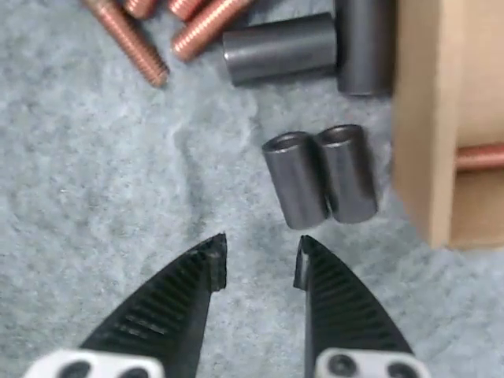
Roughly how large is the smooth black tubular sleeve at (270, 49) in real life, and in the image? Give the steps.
Actual size ~ 3.4 cm
Endpoints: (225, 56), (336, 41)
Size in pixels = sqrt((336 - 225)**2 + (56 - 41)**2) = 112 px
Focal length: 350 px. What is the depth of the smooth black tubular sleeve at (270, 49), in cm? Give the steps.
Distance = focal length * actual size / size in pixels = 350 * 3.4 / 112 = 10.6 cm
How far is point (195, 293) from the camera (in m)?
0.099
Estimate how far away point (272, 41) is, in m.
0.109
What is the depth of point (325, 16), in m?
0.107
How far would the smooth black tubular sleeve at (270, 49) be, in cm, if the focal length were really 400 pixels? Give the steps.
Distance = focal length * actual size / size in pixels = 400 * 3.4 / 112 = 12.1 cm
